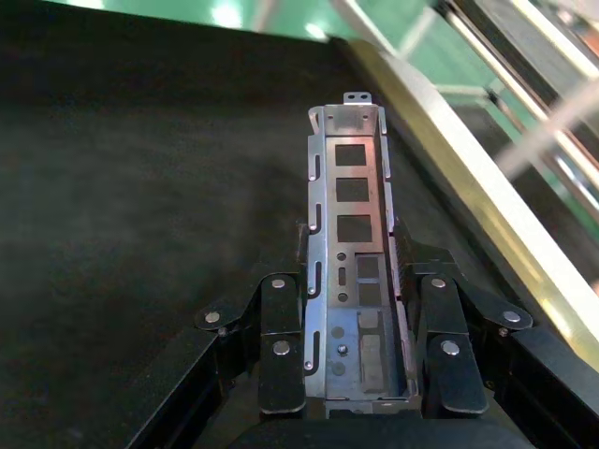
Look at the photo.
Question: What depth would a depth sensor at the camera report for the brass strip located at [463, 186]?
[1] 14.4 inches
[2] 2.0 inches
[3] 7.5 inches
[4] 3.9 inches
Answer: [1]

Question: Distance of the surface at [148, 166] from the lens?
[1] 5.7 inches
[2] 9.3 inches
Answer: [2]

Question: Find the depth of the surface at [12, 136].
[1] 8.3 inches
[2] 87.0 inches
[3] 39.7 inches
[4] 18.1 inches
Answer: [1]

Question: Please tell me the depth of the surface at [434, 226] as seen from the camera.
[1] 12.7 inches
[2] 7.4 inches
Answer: [1]

